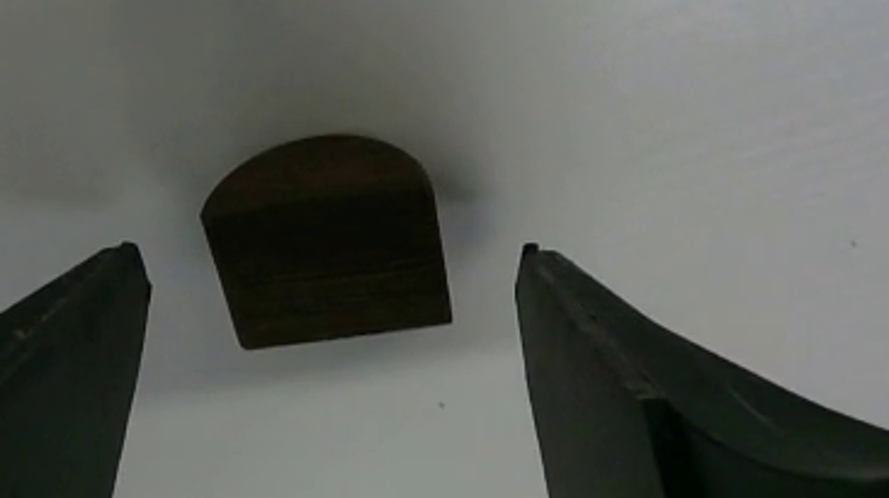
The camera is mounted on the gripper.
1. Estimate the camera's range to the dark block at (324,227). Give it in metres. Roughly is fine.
0.14
